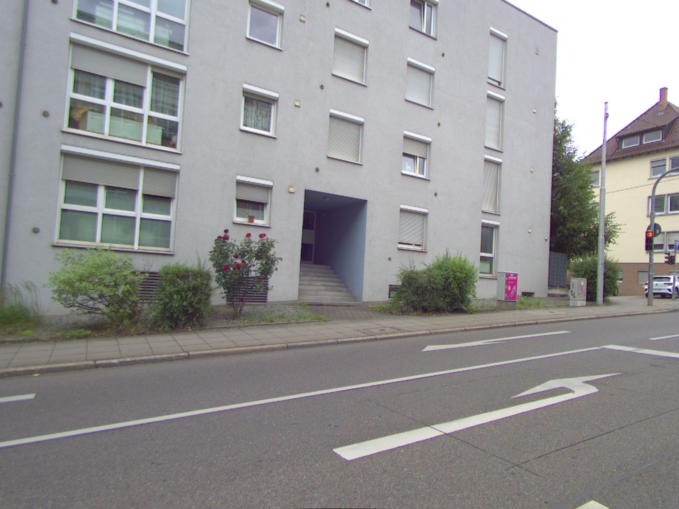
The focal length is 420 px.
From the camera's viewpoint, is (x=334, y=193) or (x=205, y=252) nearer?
(x=205, y=252)

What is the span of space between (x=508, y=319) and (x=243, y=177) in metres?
8.73

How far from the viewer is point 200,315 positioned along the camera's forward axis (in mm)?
9950

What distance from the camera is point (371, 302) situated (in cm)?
1478

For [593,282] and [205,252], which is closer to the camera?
[205,252]

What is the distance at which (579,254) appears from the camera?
19492 millimetres

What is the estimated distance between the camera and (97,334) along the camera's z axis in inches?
330

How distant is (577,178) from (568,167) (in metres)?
1.07

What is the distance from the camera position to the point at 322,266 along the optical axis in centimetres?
1655

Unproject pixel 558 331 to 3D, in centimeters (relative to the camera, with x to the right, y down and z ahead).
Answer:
(533, 180, 1012)

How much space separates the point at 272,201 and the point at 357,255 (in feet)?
12.4

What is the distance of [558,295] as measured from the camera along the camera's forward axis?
19481 mm

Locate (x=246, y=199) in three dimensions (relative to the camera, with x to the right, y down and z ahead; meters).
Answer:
(-3.27, -1.87, 14.76)

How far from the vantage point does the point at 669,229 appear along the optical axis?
32576 millimetres

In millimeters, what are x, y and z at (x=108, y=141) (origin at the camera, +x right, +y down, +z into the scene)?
(-5998, -2829, 10922)

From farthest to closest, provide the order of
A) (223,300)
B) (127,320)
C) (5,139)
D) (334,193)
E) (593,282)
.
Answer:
(593,282), (334,193), (223,300), (5,139), (127,320)

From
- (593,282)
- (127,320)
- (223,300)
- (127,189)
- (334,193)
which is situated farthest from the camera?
(593,282)

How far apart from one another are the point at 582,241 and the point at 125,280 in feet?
71.0

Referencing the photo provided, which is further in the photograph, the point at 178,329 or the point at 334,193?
the point at 334,193

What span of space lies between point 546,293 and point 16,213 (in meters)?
20.5

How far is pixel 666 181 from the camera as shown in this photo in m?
33.0

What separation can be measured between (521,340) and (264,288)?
611 centimetres

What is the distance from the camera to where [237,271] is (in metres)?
11.0
